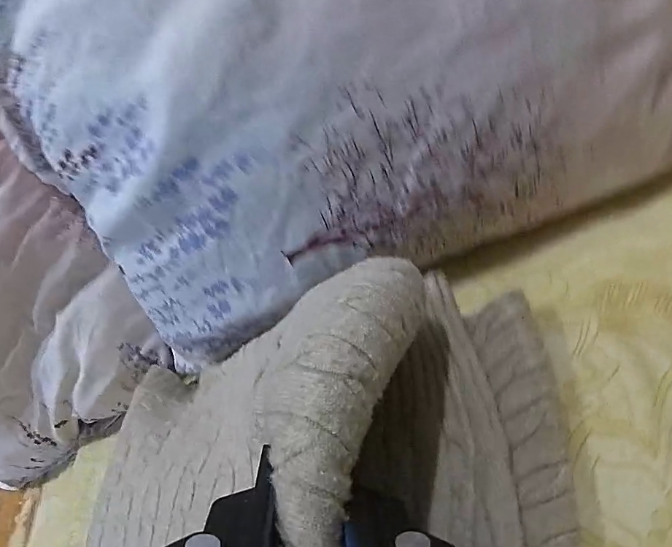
Tell me if the sweater near (346, 337) is farther away than pixel (546, 286). Return a boolean.

False

Does pixel (95, 29) lie beyond 30 cm of the camera? Return a boolean.

False

How much is the distance from the sweater near (346, 337) to pixel (109, 41)? (Unit: centimeters)

18.9 cm

What's the range from the camera to pixel (31, 25)? (Unit: centimeters)

18.9 cm

Estimate how far from the lens pixel (109, 41) is. (Unit: centimeters)

18.3 cm

How far away does pixel (317, 164) sit from the point where this was shot? (Unit: centimeters)

19.5 cm

